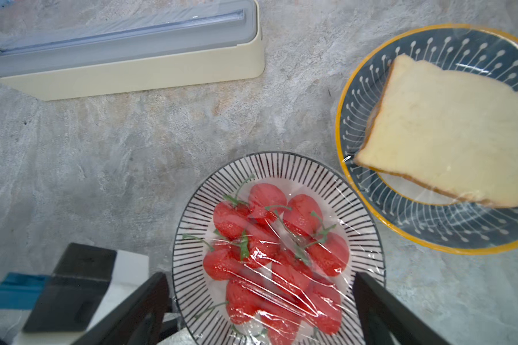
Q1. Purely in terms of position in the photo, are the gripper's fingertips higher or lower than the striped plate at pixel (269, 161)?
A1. lower

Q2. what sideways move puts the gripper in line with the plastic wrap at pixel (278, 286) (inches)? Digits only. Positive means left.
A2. -0.5

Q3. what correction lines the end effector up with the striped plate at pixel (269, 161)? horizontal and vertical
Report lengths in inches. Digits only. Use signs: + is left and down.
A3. (-0.1, -0.2)

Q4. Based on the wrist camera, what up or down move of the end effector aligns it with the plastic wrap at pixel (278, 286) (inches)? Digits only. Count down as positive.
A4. 3.5

